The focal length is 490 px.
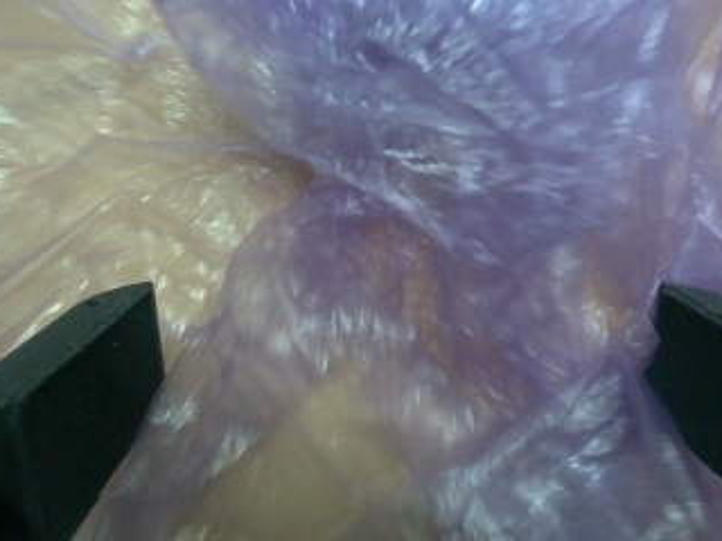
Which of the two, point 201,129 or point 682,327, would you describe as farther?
point 201,129

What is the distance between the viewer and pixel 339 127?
4.45 inches

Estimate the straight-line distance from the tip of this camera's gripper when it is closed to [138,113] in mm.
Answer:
80

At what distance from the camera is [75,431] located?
6.4cm

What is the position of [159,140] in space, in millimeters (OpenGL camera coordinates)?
(-49, 32, -119)

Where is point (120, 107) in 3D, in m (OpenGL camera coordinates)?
(-0.062, 0.042, -0.125)

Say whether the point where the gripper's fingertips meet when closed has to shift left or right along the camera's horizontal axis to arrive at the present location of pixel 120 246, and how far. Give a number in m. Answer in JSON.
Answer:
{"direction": "left", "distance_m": 0.059}

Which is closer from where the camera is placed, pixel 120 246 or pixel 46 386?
pixel 46 386

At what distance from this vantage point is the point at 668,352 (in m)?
0.08

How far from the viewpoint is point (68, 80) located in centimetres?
12.8

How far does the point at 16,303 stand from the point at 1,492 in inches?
2.20

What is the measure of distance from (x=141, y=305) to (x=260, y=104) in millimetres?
61

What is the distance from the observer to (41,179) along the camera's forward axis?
11.4 centimetres

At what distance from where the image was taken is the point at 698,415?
78 mm

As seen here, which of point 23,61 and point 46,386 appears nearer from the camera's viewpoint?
point 46,386

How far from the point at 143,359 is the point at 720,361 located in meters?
0.09

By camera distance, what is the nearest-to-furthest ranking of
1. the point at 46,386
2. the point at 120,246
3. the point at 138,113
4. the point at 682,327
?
the point at 46,386 < the point at 682,327 < the point at 120,246 < the point at 138,113

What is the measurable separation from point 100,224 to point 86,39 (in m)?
0.06

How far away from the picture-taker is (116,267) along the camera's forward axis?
10.2 cm

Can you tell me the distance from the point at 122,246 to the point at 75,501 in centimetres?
5.4

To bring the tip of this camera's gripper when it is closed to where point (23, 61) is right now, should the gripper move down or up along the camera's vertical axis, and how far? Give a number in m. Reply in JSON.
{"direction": "up", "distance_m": 0.062}

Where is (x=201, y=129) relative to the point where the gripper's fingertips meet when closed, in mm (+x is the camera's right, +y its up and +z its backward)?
(-47, 41, -9)

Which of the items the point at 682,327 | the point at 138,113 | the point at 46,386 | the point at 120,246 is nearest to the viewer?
the point at 46,386

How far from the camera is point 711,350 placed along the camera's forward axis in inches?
2.91

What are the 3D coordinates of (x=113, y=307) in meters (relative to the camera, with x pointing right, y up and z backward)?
(-0.038, -0.006, -0.075)

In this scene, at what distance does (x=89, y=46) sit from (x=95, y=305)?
8.8 centimetres

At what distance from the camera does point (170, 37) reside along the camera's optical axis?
126mm
